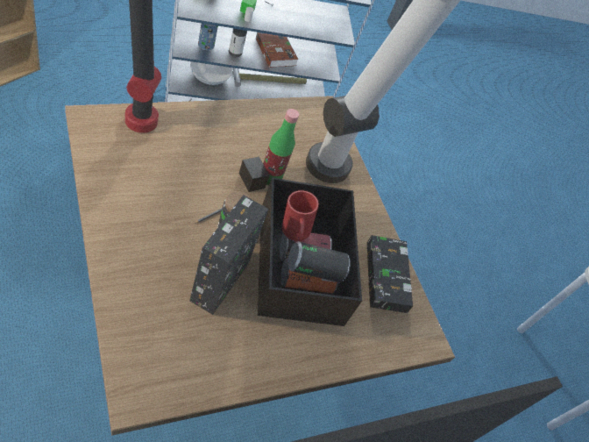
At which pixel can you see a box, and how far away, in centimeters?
(227, 253), 115.6 centimeters

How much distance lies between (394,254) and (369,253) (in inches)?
2.40

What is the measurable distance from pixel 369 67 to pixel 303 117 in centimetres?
43.1

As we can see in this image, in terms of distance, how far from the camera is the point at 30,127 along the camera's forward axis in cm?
243.3

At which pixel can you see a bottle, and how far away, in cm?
[281,146], 145.5 cm

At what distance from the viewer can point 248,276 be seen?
139.0 cm

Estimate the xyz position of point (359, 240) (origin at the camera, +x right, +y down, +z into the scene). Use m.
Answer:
(0.164, 0.049, 1.535)

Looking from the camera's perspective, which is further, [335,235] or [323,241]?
[335,235]

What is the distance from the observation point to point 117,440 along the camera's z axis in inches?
71.91

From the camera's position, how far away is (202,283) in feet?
4.073

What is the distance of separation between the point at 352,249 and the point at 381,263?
11.7cm

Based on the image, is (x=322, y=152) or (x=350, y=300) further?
(x=322, y=152)

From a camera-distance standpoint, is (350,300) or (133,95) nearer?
(350,300)

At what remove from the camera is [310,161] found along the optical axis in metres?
1.608

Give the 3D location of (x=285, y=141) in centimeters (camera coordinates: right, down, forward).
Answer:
(-2.2, -18.8, 144.8)

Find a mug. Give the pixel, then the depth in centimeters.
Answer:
(297, 220), 132.2 centimeters

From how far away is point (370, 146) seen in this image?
113.08 inches

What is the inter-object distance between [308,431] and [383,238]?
82.4 cm

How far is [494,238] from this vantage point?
272.1 cm

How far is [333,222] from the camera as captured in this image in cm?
154.5
